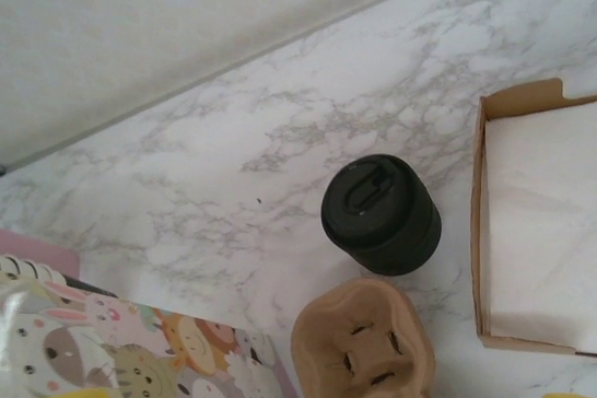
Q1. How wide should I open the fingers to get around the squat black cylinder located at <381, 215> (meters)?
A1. 0.111

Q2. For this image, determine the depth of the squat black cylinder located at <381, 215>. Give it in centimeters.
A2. 33.3

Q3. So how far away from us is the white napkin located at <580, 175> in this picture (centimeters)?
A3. 33.7

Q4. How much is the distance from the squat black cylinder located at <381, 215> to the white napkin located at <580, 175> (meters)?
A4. 0.161

